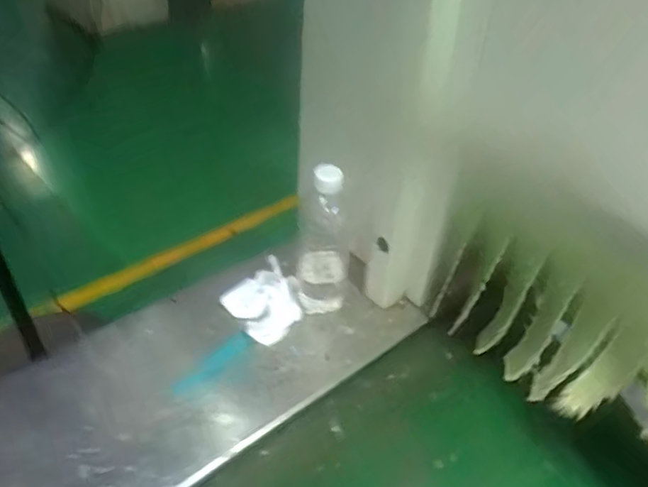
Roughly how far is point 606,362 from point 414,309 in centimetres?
25.3

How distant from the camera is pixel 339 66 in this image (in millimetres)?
818

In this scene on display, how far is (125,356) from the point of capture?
25.78 inches

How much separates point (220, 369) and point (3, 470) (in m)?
0.232

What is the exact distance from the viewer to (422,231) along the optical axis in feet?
2.142

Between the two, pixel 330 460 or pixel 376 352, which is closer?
pixel 330 460

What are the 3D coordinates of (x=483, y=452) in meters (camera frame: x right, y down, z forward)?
(0.179, 0.234, 0.612)

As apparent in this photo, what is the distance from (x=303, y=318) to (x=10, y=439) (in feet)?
1.121

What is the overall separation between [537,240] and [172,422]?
0.430m

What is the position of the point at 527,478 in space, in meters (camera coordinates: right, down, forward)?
(0.218, 0.252, 0.586)

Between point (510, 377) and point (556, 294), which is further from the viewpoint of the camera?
point (510, 377)

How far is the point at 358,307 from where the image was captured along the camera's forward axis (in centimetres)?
71.2

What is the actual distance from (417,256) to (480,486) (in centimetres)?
26.6

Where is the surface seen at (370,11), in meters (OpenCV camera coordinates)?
(0.066, -0.330, 0.776)

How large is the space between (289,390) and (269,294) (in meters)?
0.128

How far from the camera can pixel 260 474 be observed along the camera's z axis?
23.10 inches

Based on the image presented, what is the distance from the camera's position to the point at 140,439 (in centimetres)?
57.7

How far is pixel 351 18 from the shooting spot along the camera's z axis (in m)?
0.777

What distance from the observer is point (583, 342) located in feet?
1.802

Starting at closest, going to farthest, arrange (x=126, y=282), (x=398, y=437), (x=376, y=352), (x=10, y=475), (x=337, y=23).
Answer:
(x=10, y=475) < (x=398, y=437) < (x=376, y=352) < (x=337, y=23) < (x=126, y=282)

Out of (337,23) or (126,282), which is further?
(126,282)

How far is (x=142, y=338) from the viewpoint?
67.6 centimetres

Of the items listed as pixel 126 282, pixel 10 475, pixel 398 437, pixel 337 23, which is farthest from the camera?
pixel 126 282
